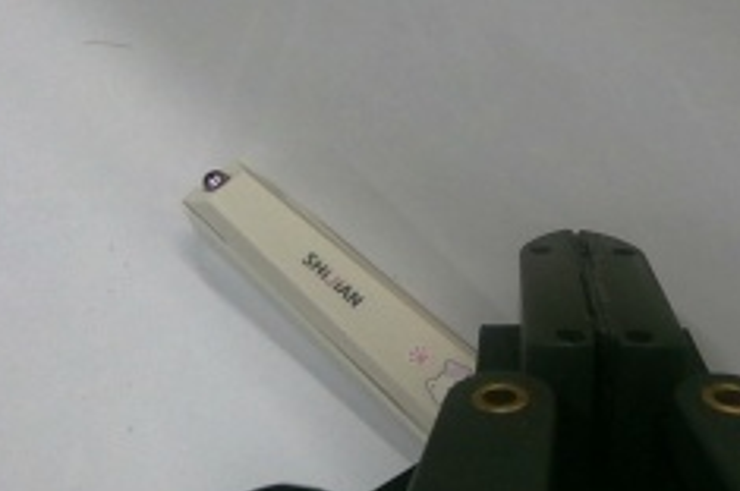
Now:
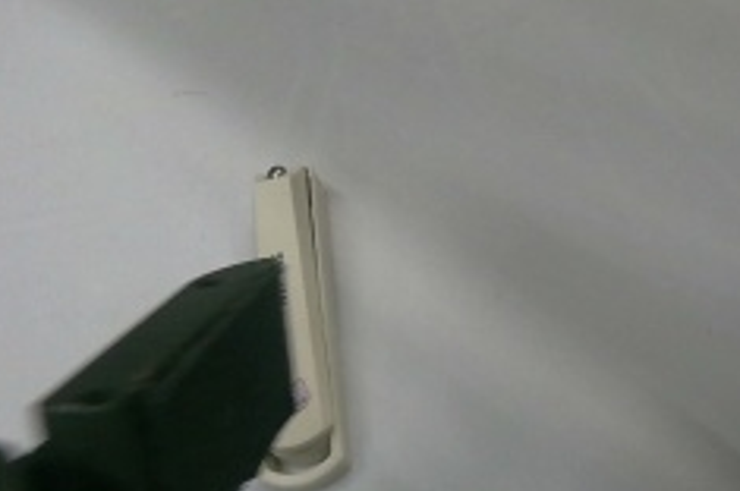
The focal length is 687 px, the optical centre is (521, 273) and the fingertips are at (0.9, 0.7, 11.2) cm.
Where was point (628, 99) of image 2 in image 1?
[659, 105]
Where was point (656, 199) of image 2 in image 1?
[689, 248]
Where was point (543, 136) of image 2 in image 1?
[552, 147]
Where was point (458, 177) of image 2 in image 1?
[443, 193]
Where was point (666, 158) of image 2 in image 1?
[703, 192]
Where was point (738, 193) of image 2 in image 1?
out of view
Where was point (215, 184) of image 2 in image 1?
[130, 174]
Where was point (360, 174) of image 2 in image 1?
[318, 179]
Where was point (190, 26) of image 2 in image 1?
out of view
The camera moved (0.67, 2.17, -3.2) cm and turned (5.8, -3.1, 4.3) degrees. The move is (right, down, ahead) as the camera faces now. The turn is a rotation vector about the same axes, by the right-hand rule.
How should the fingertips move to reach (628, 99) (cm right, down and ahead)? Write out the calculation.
Match in image 1: (659, 105)
Lens distortion: small
With the camera's turn undone = (659, 105) rotated by (-5.8, 3.1, -4.3) degrees = (685, 164)
Shift in y = 164 − 99 = 65 px
Pixels from centre = 164 − 273 = -109 px
Depth = (focal length × move down − pixels from centre × move ahead) / shift = (687 × 2.17 − (-109) × (-3.2)) / 65 = (1490.79 − 348.8) / 65 = 1141.99 / 65 = 17.6 cm
Right of the camera = (x − centre x) × depth / focal length = (628 − 521) × 17.6 / 687 = 2.7 cm
Down from the camera = (y − centre y) × depth / focal length = (99 − 273) × 17.6 / 687 = -4.5 cm
Offset = (right, down, depth) − fingertips = (2.7, -4.5, 17.6) − (0.9, 0.7, 11.2) = (1.8, -5.2, 6.4) cm
If I closed now, would that point be between the fingertips? no
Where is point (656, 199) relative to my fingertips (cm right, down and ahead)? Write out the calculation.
Match in image 1: (689, 248)
Lens distortion: small
With the camera's turn undone = (689, 248) rotated by (-5.8, 3.1, -4.3) degrees = (729, 304)
Shift in y = 304 − 199 = 105 px
Pixels from centre = 304 − 273 = 31 px
Depth = (focal length × move down − pixels from centre × move ahead) / shift = (687 × 2.17 − 31 × (-3.2)) / 105 = (1490.79 − (-99.2)) / 105 = 1589.99 / 105 = 15.1 cm
Right of the camera = (x − centre x) × depth / focal length = (656 − 521) × 15.1 / 687 = 3.0 cm
Down from the camera = (y − centre y) × depth / focal length = (199 − 273) × 15.1 / 687 = -1.6 cm
Offset = (right, down, depth) − fingertips = (3.0, -1.6, 15.1) − (0.9, 0.7, 11.2) = (2.1, -2.3, 3.9) cm
If I closed now, would that point be between the fingertips? no
